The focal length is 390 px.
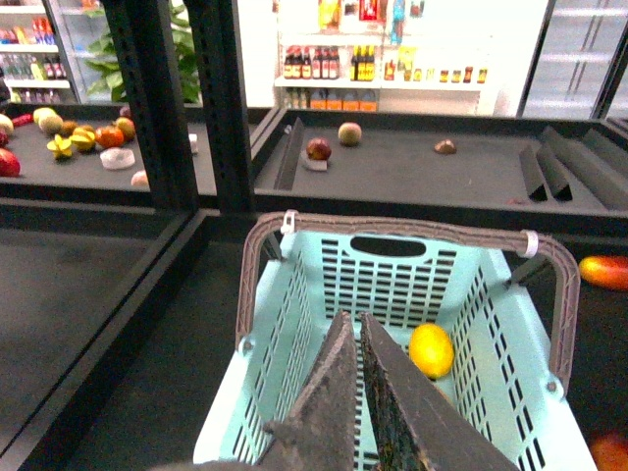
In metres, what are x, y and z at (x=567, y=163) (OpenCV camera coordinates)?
(0.807, -0.246, 1.233)

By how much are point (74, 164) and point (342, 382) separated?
1493 mm

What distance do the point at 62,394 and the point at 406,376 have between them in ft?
1.808

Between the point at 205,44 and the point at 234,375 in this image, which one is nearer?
the point at 234,375

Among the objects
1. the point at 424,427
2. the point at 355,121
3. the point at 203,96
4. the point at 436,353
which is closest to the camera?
the point at 424,427

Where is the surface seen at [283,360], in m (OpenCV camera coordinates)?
(-0.037, 0.146, 0.477)

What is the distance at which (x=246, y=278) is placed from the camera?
0.368 meters

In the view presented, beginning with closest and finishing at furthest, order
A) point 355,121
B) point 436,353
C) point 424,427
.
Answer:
1. point 424,427
2. point 436,353
3. point 355,121

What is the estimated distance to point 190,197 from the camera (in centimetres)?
89.7

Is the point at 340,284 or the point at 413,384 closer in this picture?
the point at 413,384

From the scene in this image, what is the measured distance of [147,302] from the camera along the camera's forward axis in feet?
2.105

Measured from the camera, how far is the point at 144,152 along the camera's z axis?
32.06 inches

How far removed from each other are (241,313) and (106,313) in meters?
0.352

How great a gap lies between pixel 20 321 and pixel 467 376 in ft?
2.422

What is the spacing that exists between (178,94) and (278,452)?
32.93 inches

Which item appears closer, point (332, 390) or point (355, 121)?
point (332, 390)

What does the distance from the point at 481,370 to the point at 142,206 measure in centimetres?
85.1

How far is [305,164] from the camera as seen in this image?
1263mm

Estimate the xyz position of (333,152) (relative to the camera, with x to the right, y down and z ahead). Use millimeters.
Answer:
(69, -312, 1385)

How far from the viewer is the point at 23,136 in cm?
155.2

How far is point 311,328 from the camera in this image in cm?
64.0

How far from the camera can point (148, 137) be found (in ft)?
2.602

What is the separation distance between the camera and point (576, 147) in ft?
4.475
